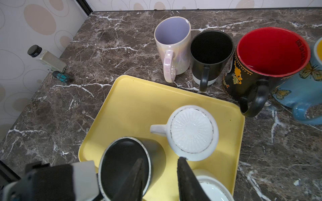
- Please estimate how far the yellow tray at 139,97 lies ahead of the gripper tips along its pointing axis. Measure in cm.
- around 25.2 cm
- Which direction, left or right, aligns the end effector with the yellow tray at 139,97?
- left
